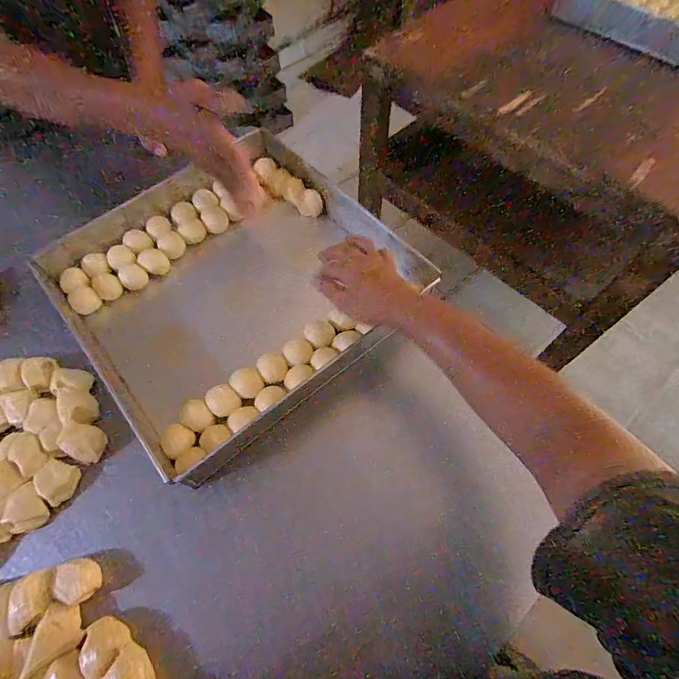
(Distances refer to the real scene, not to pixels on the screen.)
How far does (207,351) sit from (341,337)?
18.7 cm

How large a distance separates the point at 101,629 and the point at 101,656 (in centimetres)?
2.4

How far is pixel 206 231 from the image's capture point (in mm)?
620

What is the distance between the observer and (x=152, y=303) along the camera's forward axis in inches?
22.26

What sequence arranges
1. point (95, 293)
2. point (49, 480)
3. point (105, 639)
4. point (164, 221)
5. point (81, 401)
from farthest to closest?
1. point (164, 221)
2. point (95, 293)
3. point (81, 401)
4. point (49, 480)
5. point (105, 639)

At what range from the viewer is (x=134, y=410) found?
18.58 inches

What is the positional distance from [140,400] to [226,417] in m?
0.121

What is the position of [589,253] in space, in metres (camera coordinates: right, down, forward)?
(0.227, -0.077, 0.362)

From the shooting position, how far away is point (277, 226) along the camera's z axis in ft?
2.040

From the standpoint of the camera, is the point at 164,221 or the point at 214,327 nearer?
the point at 214,327

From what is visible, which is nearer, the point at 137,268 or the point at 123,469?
the point at 123,469

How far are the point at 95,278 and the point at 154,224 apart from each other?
0.124 m

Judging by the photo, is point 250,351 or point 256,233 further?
point 256,233

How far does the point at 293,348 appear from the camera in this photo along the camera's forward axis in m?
0.502

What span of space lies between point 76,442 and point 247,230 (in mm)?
389

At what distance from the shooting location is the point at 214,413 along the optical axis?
0.460 meters

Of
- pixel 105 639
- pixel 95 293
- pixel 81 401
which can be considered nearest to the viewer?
pixel 105 639

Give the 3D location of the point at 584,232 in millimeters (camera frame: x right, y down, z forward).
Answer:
(228, -100, 374)

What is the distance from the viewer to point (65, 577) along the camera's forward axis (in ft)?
1.254

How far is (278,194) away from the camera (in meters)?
0.636

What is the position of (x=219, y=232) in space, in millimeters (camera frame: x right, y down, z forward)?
(-199, -168, 620)

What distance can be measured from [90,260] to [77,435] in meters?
0.271

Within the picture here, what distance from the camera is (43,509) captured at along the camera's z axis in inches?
16.61
